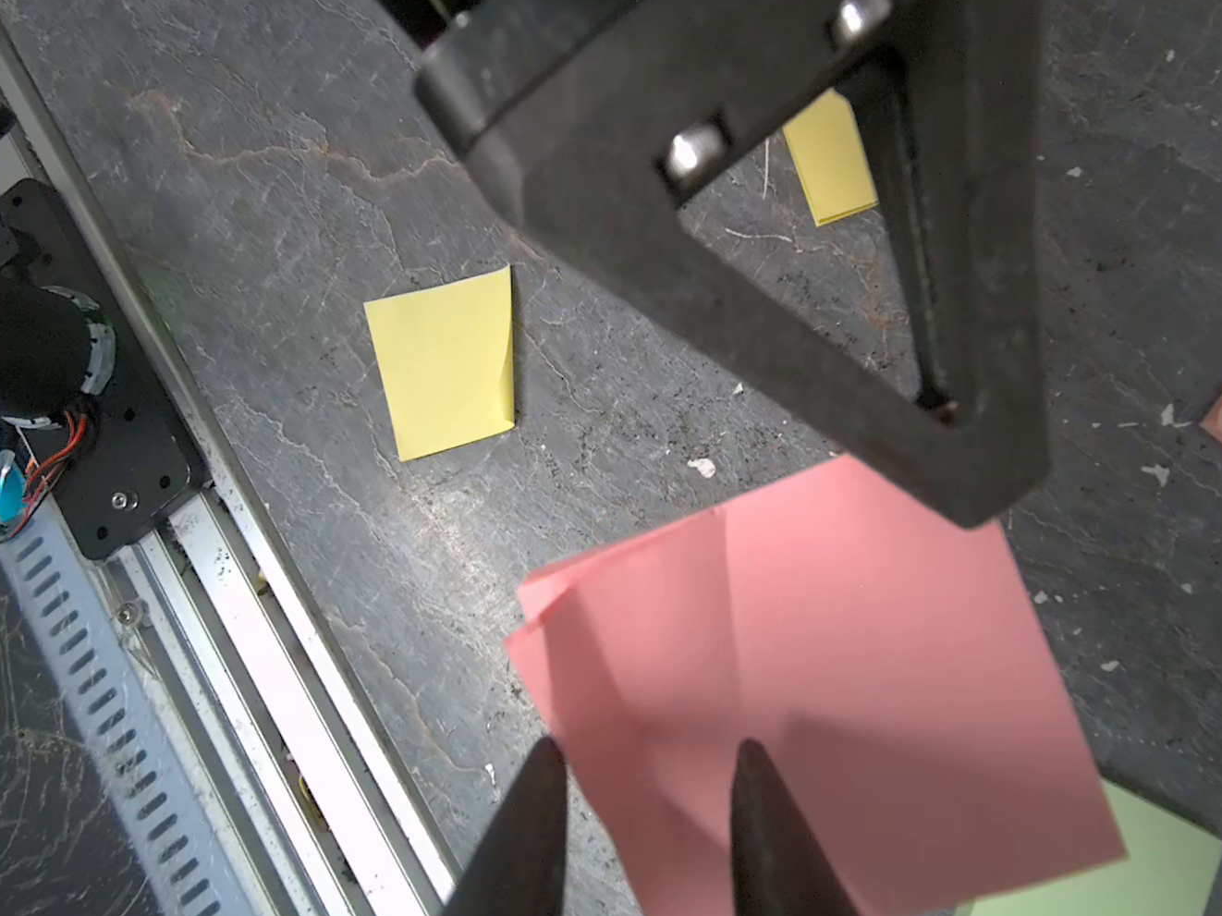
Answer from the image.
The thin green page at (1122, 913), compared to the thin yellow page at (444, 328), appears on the right side in the image.
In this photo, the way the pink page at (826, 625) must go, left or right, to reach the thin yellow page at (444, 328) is left.
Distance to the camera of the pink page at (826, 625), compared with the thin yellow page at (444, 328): closer.
